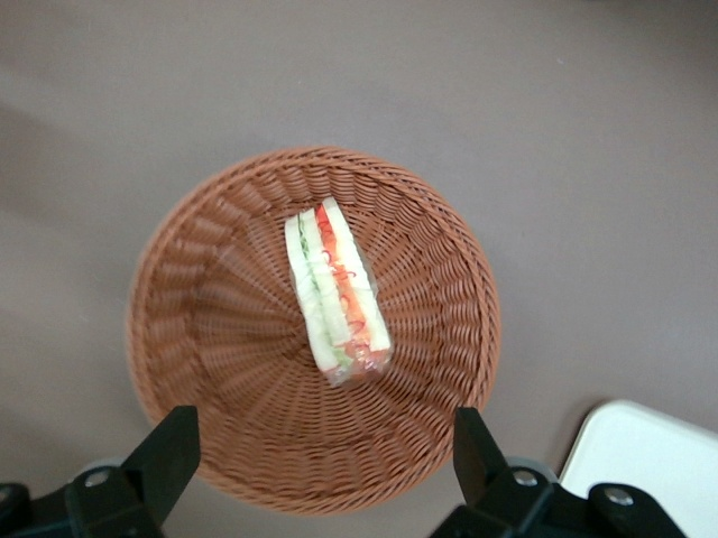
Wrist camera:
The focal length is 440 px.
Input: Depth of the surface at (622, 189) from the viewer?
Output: 39.9 cm.
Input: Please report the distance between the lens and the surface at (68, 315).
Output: 38.5 cm.
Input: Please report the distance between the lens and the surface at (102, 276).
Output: 38.4 cm.
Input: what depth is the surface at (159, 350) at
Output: 35.2 cm.
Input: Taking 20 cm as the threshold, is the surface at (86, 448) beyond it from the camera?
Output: Yes.
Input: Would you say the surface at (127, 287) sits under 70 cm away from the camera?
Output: Yes.
